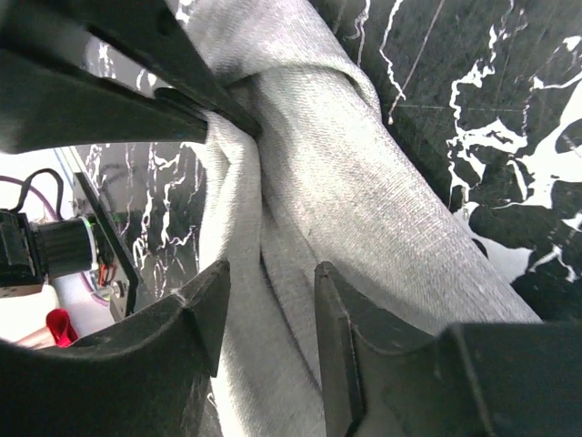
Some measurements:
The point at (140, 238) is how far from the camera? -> The point at (140, 238) sits about 36.2 centimetres away.
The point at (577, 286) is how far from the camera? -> The point at (577, 286) sits about 10.8 centimetres away.
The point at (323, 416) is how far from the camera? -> The point at (323, 416) sits about 16.7 centimetres away.
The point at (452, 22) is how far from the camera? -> The point at (452, 22) sits about 12.3 centimetres away.
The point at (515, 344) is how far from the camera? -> The point at (515, 344) sits about 3.3 centimetres away.
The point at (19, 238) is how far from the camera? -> The point at (19, 238) sits about 38.0 centimetres away.
